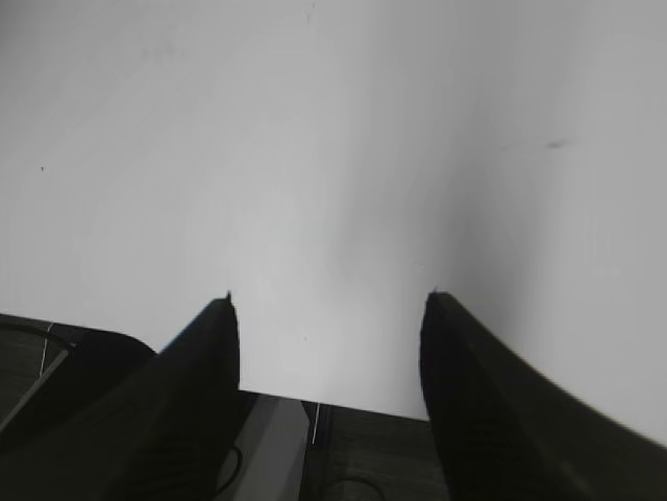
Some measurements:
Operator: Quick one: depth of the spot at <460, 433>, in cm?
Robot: 9.4
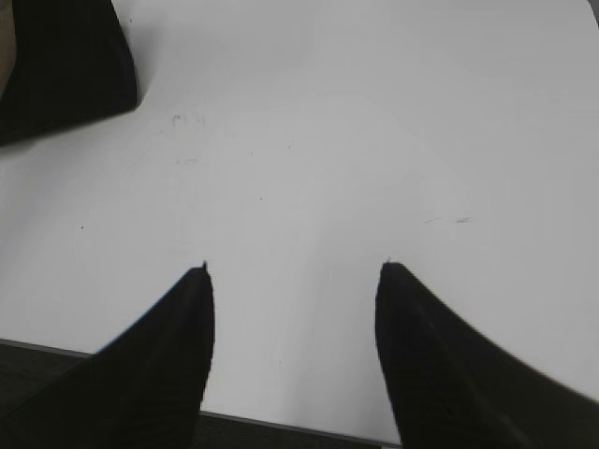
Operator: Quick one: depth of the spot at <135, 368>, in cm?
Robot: 7.4
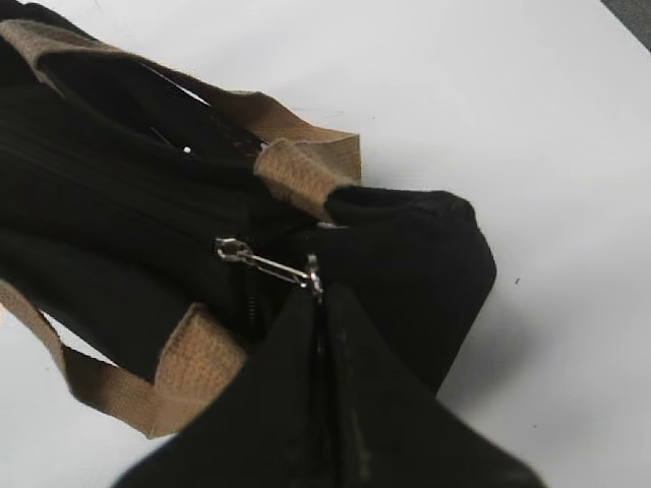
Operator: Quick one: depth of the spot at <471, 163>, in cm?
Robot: 32.7
